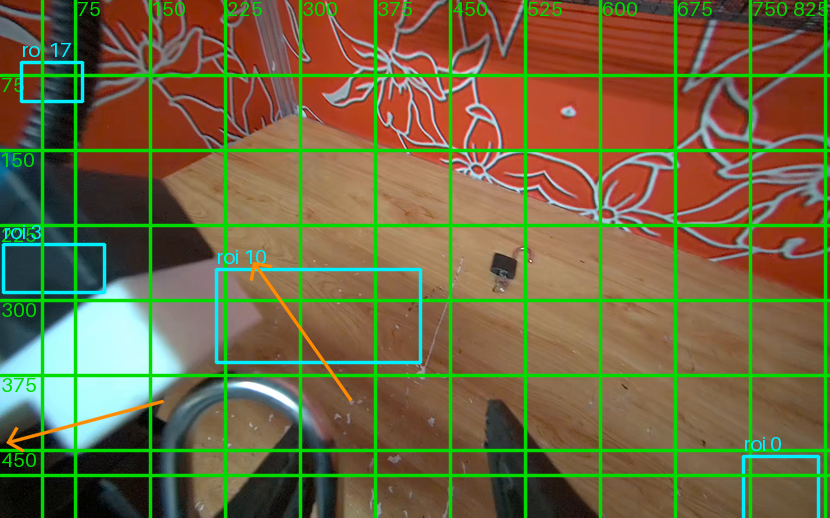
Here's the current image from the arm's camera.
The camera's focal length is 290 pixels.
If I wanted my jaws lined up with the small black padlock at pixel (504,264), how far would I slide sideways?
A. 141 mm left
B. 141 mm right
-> B.
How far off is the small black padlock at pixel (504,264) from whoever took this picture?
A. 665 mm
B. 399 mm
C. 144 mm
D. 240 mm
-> B.
